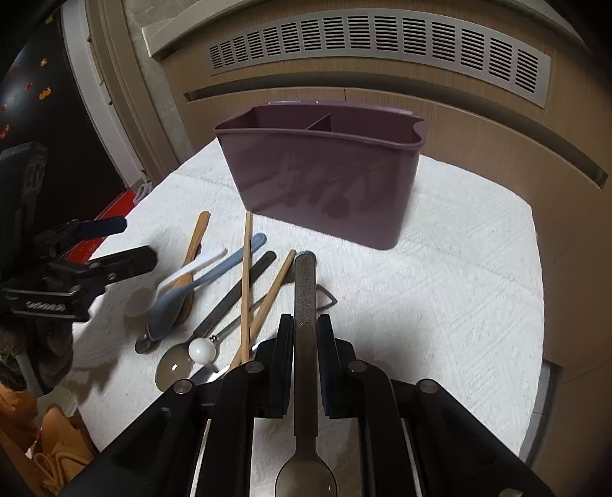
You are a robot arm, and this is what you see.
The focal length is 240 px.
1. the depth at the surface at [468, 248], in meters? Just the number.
0.194
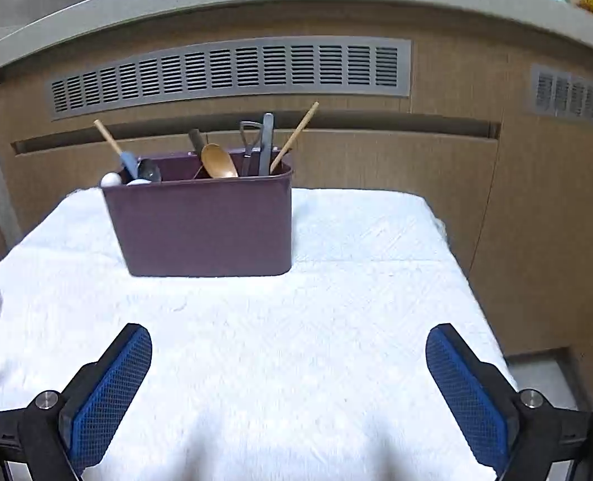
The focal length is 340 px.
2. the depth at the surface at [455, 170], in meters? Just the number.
0.474
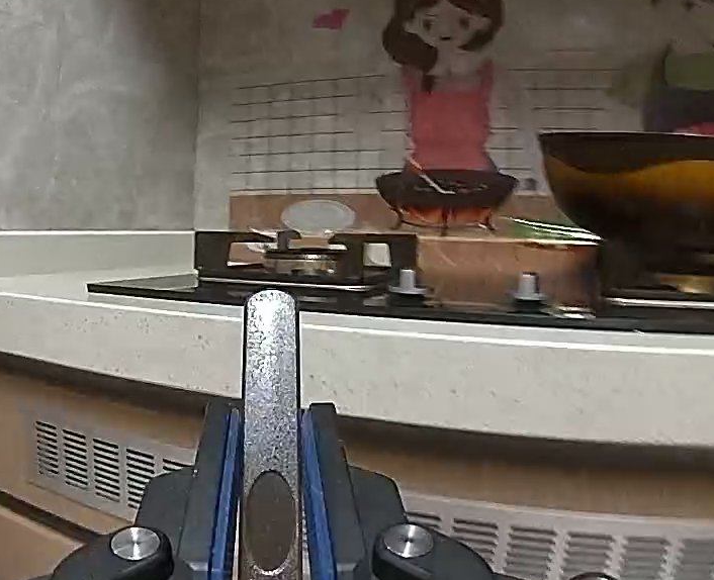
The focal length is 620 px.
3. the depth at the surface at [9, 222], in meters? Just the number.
0.704
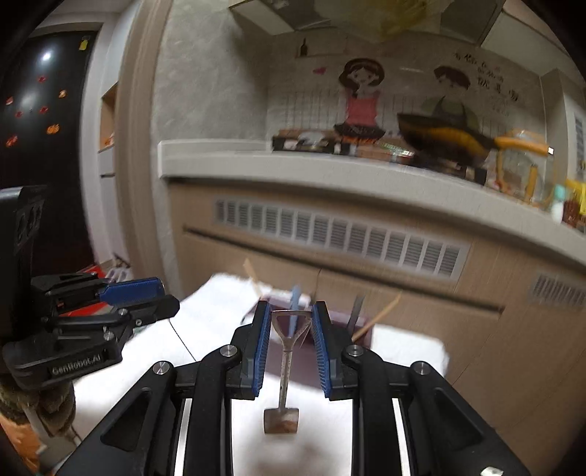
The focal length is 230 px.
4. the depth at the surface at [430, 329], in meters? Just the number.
0.402
